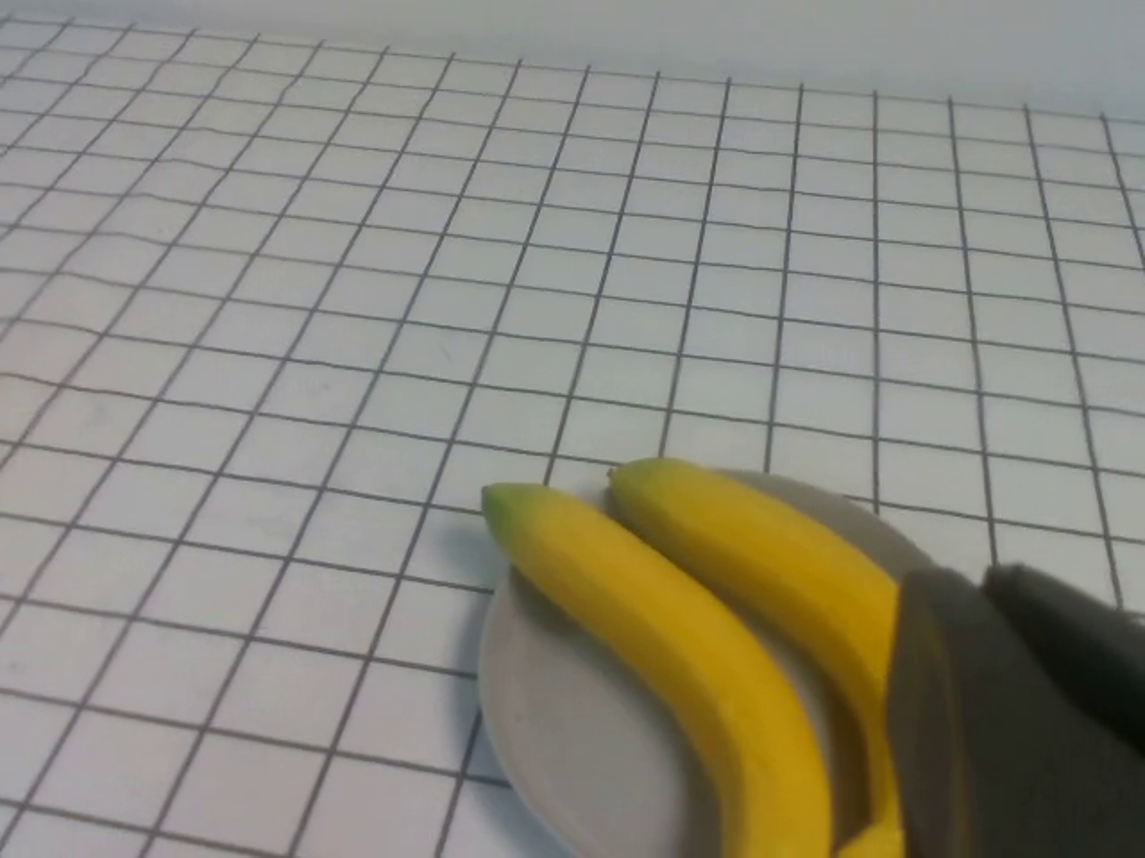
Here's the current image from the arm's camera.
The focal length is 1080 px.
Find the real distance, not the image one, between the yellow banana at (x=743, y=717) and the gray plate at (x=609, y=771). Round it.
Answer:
approx. 0.06 metres
